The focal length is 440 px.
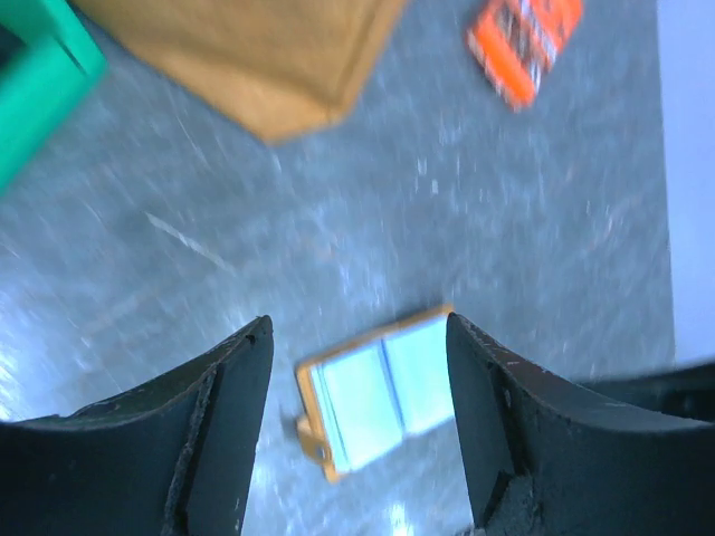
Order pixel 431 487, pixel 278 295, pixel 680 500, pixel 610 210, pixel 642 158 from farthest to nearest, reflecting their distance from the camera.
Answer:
1. pixel 642 158
2. pixel 610 210
3. pixel 431 487
4. pixel 278 295
5. pixel 680 500

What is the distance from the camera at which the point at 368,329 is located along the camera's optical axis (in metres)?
0.383

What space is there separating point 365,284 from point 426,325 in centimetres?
6.7

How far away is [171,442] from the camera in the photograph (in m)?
0.070

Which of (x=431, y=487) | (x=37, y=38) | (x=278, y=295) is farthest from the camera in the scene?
(x=431, y=487)

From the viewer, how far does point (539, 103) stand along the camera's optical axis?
1.690ft

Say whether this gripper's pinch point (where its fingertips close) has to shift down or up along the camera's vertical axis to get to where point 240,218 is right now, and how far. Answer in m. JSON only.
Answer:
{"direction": "up", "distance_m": 0.057}

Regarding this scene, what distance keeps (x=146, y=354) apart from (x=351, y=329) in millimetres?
159

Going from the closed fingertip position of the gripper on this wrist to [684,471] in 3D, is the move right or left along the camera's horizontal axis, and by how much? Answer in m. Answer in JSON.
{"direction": "right", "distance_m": 0.035}

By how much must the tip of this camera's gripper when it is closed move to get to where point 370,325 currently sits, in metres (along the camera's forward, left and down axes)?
(0.236, -0.007, 0.030)

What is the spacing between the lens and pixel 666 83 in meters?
0.699

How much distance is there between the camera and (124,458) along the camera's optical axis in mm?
56

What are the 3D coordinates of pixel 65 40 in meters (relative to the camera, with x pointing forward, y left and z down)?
(0.224, 0.154, -0.118)

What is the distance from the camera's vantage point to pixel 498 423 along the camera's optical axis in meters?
0.092

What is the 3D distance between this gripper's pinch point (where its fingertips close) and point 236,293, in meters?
0.195

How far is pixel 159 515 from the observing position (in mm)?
69

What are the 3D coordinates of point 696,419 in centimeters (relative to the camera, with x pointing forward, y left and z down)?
(29.3, -22.5, 10.2)

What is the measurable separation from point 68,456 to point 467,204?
1.426 ft

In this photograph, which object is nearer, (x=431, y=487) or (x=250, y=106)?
(x=250, y=106)

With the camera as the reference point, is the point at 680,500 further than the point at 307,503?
No

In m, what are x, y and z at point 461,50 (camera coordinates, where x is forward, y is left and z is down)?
(0.447, -0.100, -0.225)

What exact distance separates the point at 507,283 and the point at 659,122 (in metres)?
0.442

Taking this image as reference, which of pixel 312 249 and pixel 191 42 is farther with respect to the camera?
pixel 312 249

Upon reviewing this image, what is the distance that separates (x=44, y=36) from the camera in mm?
229

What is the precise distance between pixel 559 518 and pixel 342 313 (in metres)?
0.305

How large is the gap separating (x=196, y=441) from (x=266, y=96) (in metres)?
0.278

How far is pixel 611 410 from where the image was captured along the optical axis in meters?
0.071
